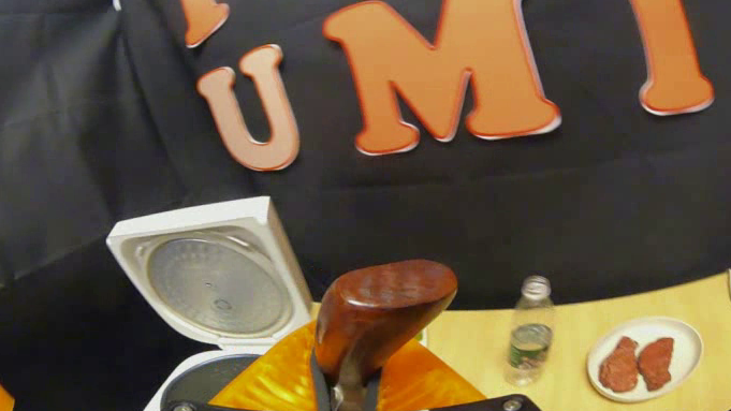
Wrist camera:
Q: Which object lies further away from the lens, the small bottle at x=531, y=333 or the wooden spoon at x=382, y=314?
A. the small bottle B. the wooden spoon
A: A
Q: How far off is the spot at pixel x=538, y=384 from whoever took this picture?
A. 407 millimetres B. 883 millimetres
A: A
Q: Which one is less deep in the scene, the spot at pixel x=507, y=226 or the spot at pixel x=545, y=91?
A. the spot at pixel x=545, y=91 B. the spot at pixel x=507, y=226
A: A
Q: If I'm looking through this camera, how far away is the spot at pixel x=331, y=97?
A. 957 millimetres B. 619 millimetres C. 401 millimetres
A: B
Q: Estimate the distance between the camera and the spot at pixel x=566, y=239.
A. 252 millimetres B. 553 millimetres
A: B
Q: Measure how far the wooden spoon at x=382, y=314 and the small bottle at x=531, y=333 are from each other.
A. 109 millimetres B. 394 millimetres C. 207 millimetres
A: B
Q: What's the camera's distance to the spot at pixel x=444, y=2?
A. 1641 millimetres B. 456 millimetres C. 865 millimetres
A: B
